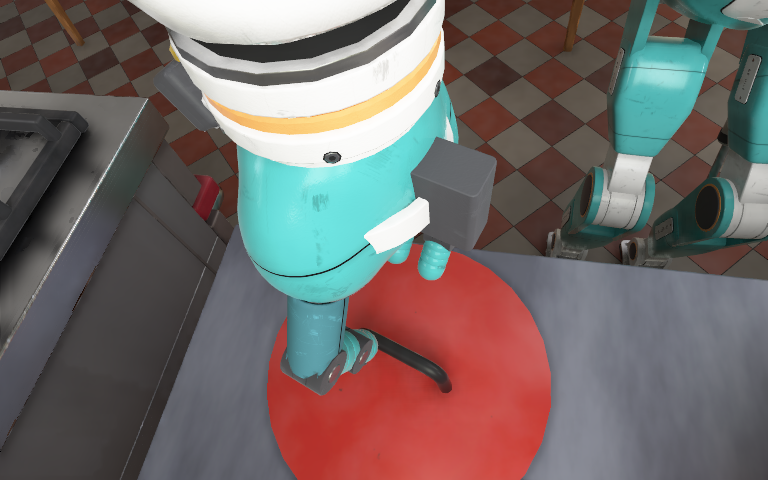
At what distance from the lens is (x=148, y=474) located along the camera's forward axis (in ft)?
1.104

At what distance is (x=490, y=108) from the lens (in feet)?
4.959

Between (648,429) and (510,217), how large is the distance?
1.027 meters

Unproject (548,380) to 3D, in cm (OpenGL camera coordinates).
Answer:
(12.0, -10.2, -33.1)

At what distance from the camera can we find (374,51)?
82mm

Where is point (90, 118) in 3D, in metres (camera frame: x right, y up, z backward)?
(-0.263, 0.109, -0.407)

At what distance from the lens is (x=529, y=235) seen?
49.97 inches

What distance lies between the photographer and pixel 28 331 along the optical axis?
0.322 m

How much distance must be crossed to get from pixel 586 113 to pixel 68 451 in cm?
152.4

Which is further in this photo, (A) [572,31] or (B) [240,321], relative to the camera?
(A) [572,31]

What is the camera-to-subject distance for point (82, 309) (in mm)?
377

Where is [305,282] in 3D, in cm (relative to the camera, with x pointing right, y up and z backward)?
(-2.2, -1.2, -12.9)

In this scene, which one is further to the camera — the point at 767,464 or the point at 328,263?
the point at 767,464

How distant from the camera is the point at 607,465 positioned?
30.5cm

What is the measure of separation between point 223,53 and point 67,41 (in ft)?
8.137

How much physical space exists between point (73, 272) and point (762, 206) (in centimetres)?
92.8

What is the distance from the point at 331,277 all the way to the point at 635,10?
750mm

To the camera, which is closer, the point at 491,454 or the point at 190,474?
the point at 491,454

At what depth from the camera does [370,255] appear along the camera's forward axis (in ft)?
0.436

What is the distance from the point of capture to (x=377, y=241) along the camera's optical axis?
12.9cm

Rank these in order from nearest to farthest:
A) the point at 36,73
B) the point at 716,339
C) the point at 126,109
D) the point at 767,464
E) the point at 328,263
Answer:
the point at 328,263, the point at 767,464, the point at 716,339, the point at 126,109, the point at 36,73

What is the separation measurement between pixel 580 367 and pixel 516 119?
4.168ft

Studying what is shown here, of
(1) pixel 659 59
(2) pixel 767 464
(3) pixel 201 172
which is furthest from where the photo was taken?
(3) pixel 201 172
